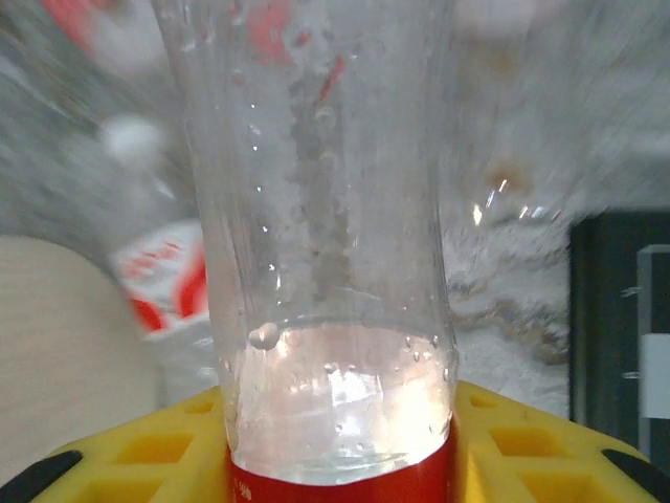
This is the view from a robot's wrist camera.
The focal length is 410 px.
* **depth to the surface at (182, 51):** 0.25 meters
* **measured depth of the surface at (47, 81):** 0.28 meters
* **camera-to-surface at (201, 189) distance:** 0.26 meters
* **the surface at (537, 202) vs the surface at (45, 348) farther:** the surface at (45, 348)
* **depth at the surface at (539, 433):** 0.07 meters
